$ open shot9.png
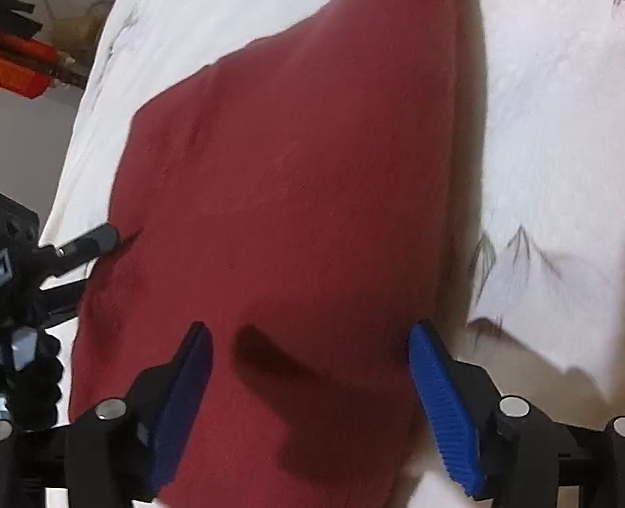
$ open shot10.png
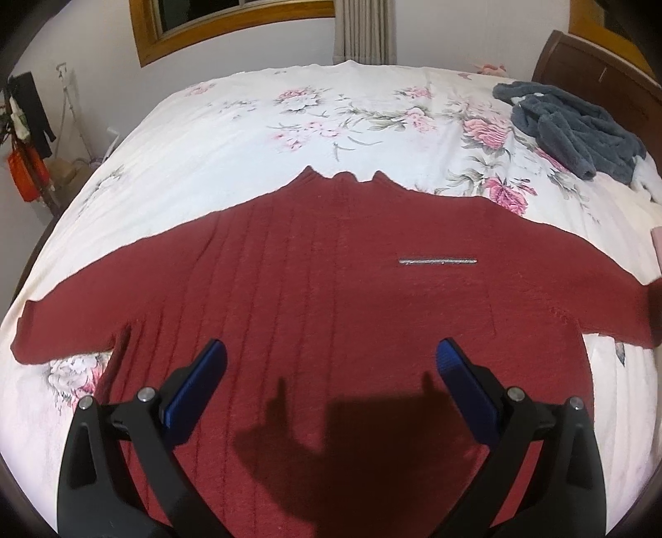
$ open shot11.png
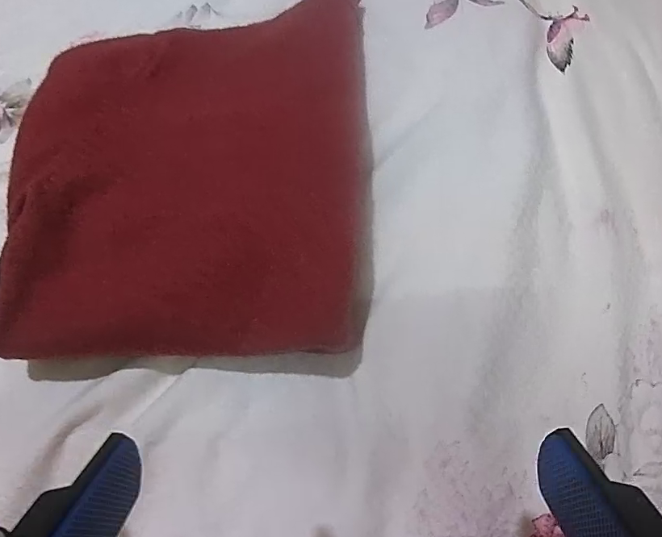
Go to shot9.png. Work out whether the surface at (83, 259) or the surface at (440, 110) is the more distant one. surface at (83, 259)
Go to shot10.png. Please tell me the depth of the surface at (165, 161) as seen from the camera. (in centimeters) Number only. 44.9
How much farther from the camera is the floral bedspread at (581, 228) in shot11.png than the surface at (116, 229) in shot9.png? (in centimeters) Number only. 4.9
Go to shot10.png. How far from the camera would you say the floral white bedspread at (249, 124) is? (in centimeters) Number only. 52.2
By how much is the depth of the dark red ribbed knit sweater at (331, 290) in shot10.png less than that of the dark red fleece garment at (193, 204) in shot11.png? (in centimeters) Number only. 6.1
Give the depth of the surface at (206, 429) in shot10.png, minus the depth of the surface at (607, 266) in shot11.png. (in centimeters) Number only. -15.0
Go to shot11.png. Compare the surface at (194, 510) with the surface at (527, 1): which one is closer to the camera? surface at (194, 510)
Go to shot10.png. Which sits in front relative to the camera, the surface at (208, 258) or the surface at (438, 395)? surface at (438, 395)
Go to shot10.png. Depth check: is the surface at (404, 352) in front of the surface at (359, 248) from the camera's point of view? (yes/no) Yes.
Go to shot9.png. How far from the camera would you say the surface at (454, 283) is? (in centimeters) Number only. 14.9
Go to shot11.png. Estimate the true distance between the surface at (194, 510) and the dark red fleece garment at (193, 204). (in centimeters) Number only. 18.1
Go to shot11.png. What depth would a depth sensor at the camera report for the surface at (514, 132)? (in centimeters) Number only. 34.6
